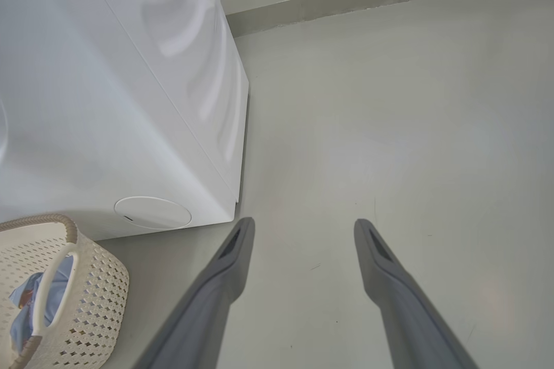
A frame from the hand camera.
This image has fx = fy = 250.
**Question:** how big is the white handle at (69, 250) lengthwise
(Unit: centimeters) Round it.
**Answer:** 10

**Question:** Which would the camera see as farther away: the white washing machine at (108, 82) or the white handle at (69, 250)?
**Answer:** white handle

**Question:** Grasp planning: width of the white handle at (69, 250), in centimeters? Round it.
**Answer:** 4

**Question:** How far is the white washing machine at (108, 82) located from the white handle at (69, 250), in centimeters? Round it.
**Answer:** 23

